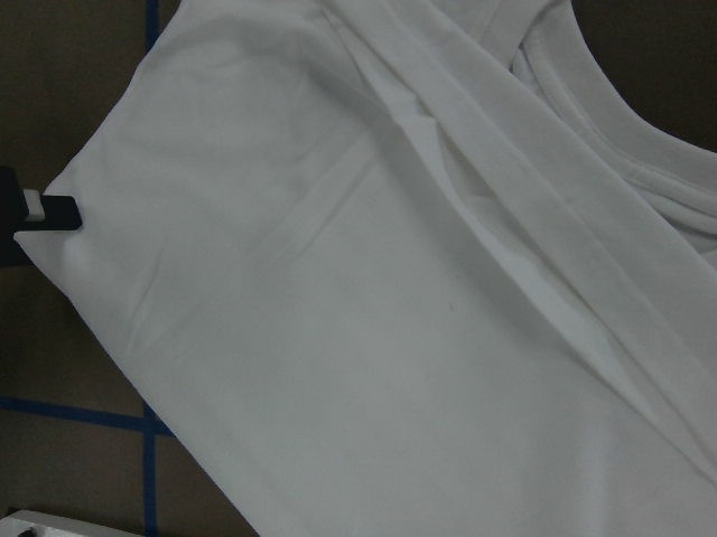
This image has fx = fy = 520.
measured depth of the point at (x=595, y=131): 26.5 cm
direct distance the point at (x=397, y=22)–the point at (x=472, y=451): 24.2 cm
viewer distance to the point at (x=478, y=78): 27.7 cm
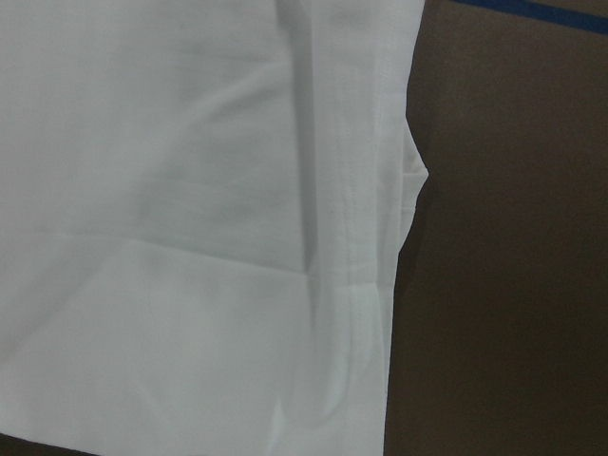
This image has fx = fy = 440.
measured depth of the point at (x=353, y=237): 26.3 cm
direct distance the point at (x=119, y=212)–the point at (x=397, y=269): 17.5 cm
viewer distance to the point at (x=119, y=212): 27.2 cm
